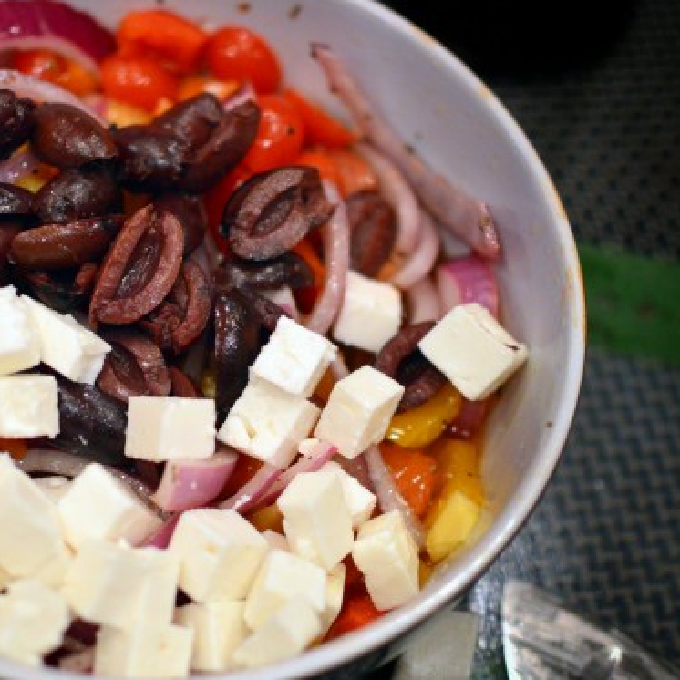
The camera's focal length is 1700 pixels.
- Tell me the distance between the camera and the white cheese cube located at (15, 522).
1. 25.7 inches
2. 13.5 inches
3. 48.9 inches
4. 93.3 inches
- 2
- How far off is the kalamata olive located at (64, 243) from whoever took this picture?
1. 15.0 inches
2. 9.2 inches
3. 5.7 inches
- 1
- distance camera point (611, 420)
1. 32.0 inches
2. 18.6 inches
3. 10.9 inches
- 2
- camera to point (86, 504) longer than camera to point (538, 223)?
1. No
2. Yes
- 1
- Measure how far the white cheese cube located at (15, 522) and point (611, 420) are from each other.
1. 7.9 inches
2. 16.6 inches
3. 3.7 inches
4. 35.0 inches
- 1
